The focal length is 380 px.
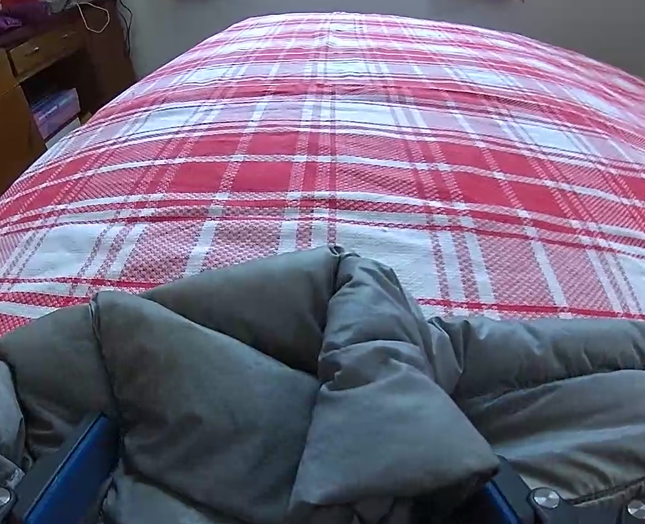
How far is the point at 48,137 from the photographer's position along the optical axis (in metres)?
1.162

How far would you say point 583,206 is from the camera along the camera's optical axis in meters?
0.192

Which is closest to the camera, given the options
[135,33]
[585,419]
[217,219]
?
[585,419]

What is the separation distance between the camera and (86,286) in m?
0.149

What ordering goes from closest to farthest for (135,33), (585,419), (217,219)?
(585,419), (217,219), (135,33)

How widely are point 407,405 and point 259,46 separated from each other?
0.563 m

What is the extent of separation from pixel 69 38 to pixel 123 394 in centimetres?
172.5

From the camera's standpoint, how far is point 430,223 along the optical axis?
175 mm

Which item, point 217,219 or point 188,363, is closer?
point 188,363

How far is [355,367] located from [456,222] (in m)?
0.114

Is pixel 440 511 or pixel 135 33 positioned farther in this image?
pixel 135 33

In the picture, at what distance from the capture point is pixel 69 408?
9.2cm

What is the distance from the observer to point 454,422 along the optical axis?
75 mm

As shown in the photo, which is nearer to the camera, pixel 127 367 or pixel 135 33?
pixel 127 367

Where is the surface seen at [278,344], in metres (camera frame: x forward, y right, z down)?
(0.107, -0.013, 0.024)

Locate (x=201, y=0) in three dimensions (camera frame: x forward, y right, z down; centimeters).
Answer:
(143.7, -50.6, -126.6)

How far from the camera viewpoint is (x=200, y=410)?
0.293 ft

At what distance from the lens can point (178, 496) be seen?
0.082 meters

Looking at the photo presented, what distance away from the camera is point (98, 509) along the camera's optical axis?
74 millimetres

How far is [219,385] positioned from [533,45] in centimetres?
98.2

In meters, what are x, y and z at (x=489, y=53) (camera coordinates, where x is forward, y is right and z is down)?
(0.511, 0.280, -0.342)

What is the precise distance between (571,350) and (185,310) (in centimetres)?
12.9

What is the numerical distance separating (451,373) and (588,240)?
0.133 meters
